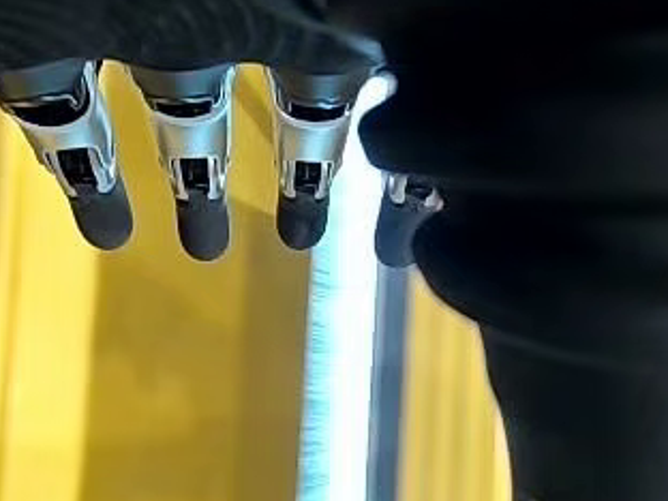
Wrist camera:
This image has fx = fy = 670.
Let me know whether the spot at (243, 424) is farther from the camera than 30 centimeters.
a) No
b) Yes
b) Yes
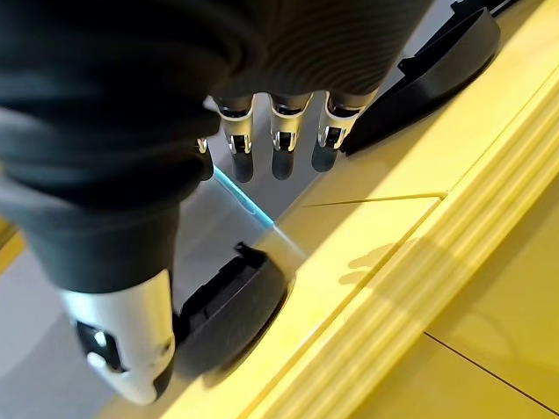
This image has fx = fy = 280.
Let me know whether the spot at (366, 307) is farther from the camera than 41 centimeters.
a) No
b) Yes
a) No
